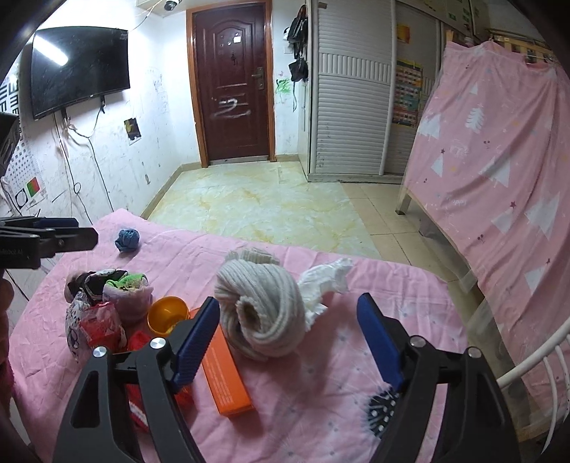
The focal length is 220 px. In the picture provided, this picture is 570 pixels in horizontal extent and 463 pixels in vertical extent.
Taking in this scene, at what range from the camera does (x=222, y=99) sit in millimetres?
1942

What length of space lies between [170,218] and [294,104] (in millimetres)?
1712

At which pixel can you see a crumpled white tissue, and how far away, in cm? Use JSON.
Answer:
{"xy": [324, 281], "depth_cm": 18.2}

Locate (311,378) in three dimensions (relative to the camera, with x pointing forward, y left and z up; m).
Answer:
(0.145, -0.020, -0.105)

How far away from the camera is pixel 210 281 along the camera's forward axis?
0.711 ft

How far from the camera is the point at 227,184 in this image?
2.029 meters

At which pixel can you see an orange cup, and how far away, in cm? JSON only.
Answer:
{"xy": [167, 313], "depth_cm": 17.3}

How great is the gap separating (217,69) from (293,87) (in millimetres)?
849

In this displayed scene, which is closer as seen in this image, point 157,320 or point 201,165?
point 157,320

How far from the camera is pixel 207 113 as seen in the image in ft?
6.607

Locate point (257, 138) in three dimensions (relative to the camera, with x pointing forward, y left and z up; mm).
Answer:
(2291, 326, 1195)

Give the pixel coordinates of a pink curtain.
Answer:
[499,160]

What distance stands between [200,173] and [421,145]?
7.234ft

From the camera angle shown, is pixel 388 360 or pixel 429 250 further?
pixel 429 250

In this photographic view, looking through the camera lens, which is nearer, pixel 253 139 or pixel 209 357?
pixel 209 357

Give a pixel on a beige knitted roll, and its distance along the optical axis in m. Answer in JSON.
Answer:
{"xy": [263, 313], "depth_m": 0.123}

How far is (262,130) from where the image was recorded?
2.231 metres

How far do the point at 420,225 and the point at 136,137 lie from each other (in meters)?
2.424

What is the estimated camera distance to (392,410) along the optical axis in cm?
11.6

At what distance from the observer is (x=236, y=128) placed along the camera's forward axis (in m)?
2.184

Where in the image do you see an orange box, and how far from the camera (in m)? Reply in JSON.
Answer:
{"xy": [224, 370], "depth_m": 0.128}

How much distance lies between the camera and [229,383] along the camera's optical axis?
0.121m

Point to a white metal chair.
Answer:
(534, 363)
